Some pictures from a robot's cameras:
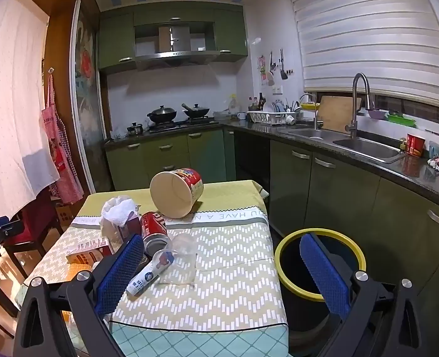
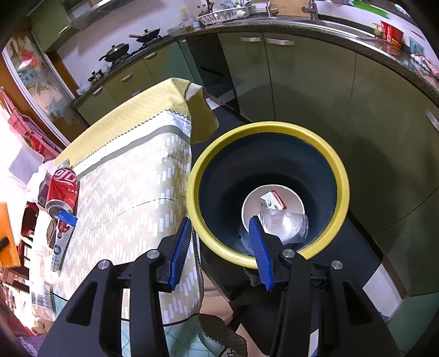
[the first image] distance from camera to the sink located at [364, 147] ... 79 cm
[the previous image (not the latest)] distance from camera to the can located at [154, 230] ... 37 cm
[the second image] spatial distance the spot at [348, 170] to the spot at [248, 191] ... 52 cm
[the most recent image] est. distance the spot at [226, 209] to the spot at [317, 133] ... 58 cm
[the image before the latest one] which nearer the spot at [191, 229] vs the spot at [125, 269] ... the spot at [125, 269]
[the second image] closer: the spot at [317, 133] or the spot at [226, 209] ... the spot at [226, 209]
